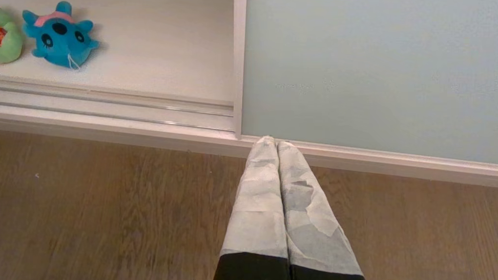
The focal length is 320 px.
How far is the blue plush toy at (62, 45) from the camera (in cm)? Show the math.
Physical size ≈ 14.3 cm
Endpoints: (54, 11), (68, 67)
Size in the image = √((68 - 54)² + (67 - 11)²) = 58 px
Depth = focal length × physical size / size in the image = 320 × 14.3 / 58 = 78.9 cm
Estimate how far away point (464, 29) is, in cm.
43.0
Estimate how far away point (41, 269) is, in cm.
66.1
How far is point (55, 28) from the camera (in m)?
0.722
